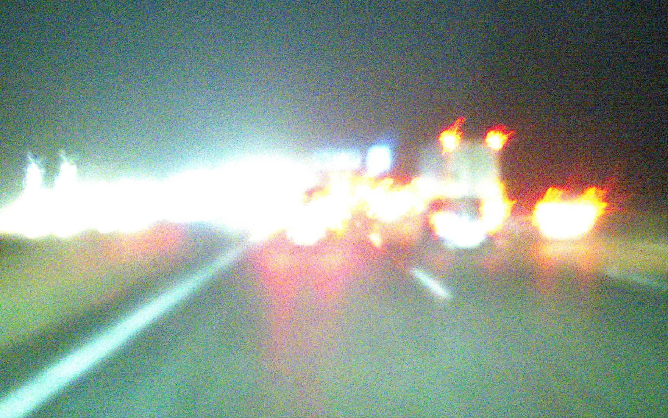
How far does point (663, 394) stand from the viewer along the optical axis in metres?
8.91

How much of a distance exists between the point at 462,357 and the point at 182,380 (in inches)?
110

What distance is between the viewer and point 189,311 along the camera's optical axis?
1494 cm

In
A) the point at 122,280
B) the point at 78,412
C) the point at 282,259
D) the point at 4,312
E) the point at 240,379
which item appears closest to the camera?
the point at 78,412

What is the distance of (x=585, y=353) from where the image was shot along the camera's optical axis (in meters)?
11.5

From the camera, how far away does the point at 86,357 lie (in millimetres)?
10877

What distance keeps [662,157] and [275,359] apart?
32083 millimetres

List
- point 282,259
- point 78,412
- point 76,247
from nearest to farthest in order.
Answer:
point 78,412, point 76,247, point 282,259

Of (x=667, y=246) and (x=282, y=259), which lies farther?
(x=667, y=246)

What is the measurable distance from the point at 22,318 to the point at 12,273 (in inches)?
18.6

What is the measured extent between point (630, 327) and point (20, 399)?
24.4 feet

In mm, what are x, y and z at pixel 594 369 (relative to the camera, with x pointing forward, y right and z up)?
(10277, 2267, -1405)

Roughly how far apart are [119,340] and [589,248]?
24.7 metres

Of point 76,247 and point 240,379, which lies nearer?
point 240,379

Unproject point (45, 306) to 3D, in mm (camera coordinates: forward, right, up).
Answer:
(13209, -3170, -1120)

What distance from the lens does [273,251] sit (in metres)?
28.7

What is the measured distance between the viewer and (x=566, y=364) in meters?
10.6

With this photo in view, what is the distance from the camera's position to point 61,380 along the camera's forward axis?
972 centimetres

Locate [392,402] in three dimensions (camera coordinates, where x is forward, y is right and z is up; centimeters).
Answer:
(870, 44, -143)

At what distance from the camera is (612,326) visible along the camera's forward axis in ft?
44.2

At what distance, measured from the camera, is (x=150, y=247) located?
21311 mm

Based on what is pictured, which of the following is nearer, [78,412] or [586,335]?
[78,412]

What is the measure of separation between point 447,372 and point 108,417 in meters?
3.27
